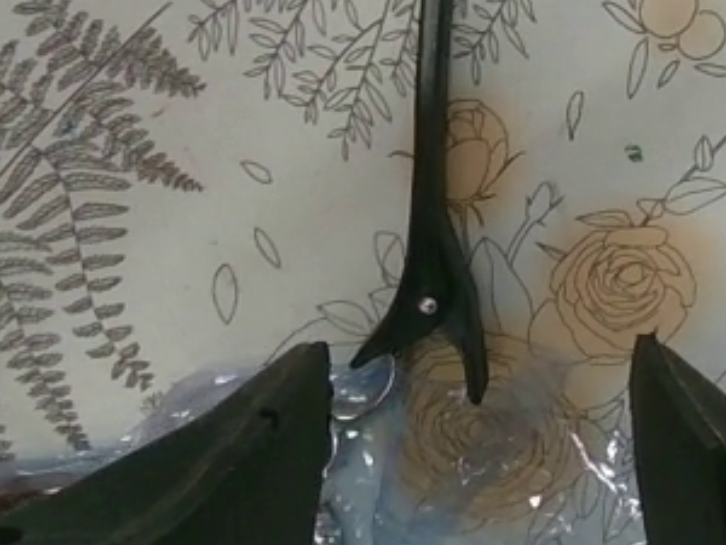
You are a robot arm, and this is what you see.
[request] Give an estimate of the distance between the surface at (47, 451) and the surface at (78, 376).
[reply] About 0.021 meters.
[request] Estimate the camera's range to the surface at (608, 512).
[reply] About 0.191 meters.
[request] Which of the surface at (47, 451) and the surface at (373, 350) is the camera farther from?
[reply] The surface at (47, 451).
